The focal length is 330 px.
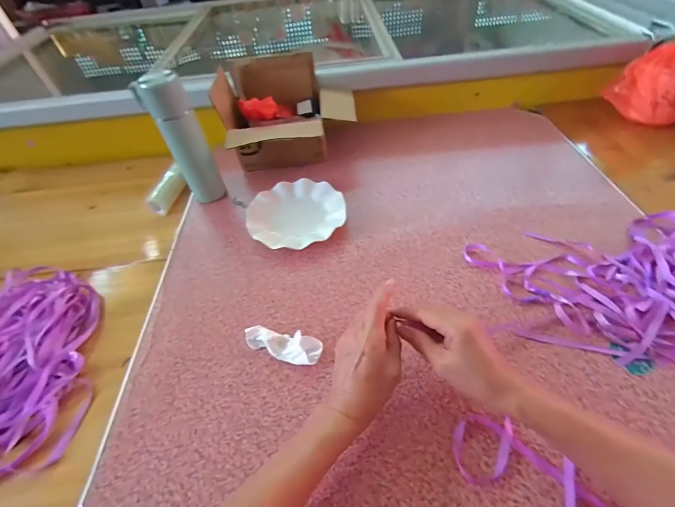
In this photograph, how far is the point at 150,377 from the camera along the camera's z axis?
17.50 inches

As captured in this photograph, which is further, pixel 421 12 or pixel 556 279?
pixel 421 12

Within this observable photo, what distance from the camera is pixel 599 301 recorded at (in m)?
0.451

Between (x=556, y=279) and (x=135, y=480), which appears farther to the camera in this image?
(x=556, y=279)

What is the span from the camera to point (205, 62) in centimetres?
188.7

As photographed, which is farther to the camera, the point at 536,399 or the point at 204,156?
the point at 204,156

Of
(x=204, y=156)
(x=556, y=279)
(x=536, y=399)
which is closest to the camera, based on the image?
(x=536, y=399)

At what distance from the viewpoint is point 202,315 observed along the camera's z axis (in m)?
0.504

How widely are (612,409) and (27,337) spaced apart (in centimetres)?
78.2

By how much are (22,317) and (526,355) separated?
0.730 meters

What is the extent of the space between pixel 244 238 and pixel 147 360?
0.804 ft

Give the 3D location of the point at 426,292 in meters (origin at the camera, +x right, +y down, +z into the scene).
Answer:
(0.136, 0.060, 0.503)

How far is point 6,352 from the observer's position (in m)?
0.471

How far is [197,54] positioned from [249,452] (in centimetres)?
206.1

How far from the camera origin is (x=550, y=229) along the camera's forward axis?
22.06 inches

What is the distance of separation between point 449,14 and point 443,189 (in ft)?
5.199

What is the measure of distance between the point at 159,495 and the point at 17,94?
1775 millimetres

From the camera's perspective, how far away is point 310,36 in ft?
6.145

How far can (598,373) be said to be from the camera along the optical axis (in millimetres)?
404

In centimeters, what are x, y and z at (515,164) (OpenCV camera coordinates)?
(37.4, -18.6, 68.8)

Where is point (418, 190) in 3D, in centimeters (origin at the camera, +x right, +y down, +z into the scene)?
(16.2, -12.6, 65.4)

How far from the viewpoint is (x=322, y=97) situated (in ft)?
2.364

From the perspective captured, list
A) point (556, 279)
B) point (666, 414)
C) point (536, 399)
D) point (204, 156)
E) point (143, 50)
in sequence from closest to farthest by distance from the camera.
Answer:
point (536, 399), point (666, 414), point (556, 279), point (204, 156), point (143, 50)
